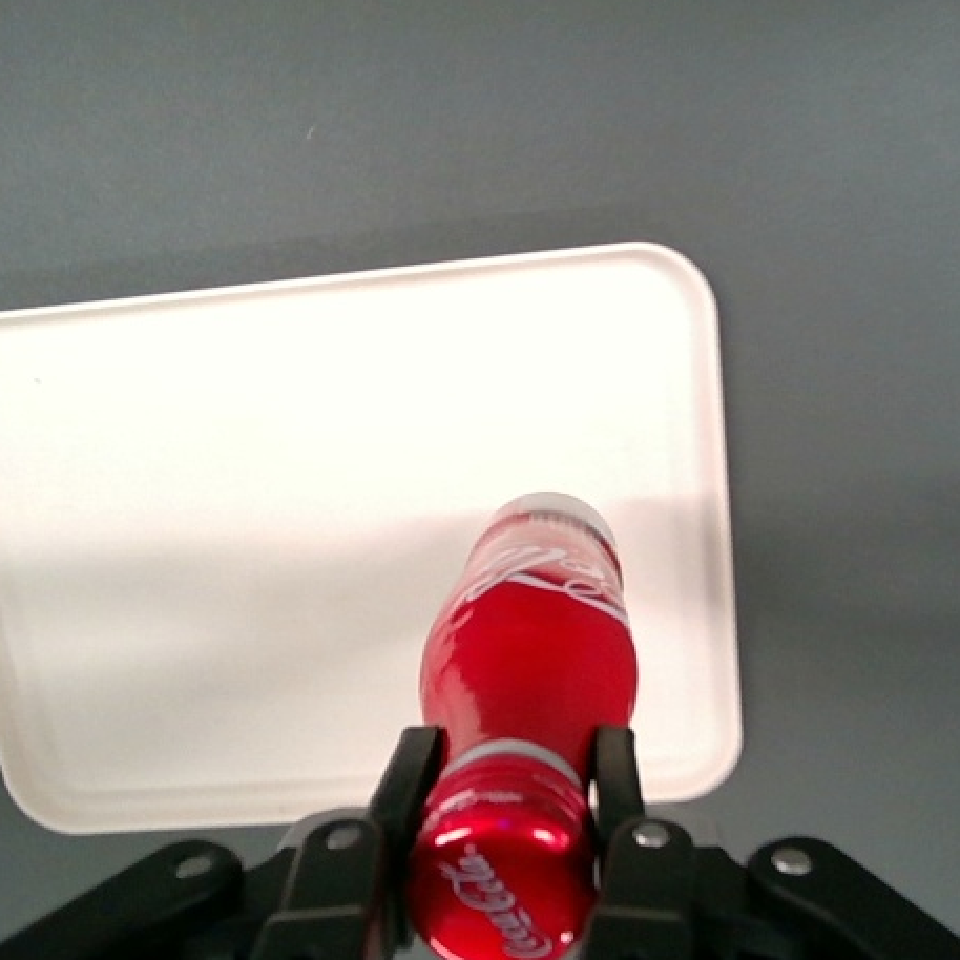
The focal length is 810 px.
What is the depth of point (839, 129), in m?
0.35
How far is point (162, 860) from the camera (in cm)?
10.1
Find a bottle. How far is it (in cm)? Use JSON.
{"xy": [528, 656], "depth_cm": 16.6}
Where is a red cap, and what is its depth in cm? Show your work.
Location: (503, 856)
Edges: (410, 865), (591, 865)
Span in pixels = 591 - 410 = 181 px
Actual span ~ 2.6 cm
Depth = focal length * actual span / span in pixels = 810 * 2.6 / 181 = 11.6 cm
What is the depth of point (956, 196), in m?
0.35
